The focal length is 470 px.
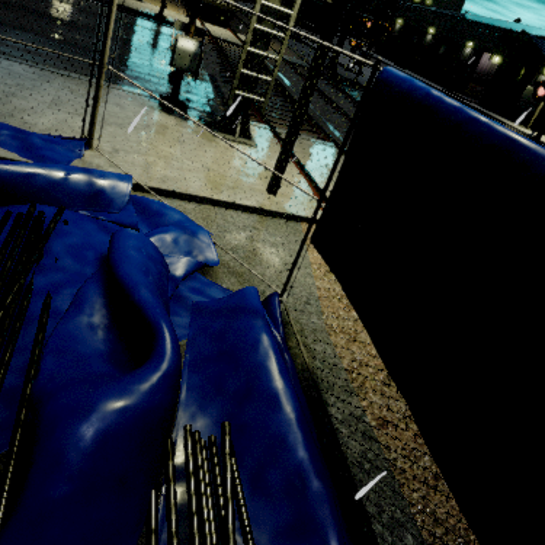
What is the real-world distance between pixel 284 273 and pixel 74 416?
393cm

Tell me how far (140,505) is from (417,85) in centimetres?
385

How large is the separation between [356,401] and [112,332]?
2.64 m

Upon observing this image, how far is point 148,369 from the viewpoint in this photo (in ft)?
12.6

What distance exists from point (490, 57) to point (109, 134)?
167ft

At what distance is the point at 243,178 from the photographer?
8997 millimetres

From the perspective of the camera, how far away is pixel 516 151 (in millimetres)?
2725

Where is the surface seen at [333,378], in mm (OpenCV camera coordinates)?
(701, 1169, 5348)

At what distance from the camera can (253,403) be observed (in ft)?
14.1

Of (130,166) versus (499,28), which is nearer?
(130,166)

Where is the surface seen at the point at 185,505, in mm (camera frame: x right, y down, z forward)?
(-632, 1697, 3668)

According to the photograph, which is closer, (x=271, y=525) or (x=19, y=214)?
(x=271, y=525)

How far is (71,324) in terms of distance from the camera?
14.8ft

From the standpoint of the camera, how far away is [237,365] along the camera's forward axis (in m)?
4.60

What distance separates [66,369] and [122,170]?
4.34 m

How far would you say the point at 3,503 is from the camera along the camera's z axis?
317cm

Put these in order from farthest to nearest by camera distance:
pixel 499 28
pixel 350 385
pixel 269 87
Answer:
pixel 499 28 > pixel 269 87 > pixel 350 385

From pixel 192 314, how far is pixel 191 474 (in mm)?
2019

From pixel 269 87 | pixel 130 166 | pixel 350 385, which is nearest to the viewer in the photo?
pixel 350 385

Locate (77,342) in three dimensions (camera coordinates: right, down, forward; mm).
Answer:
(-1740, 607, 4356)

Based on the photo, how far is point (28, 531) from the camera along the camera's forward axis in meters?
2.98

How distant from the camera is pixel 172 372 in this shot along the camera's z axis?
3915 mm
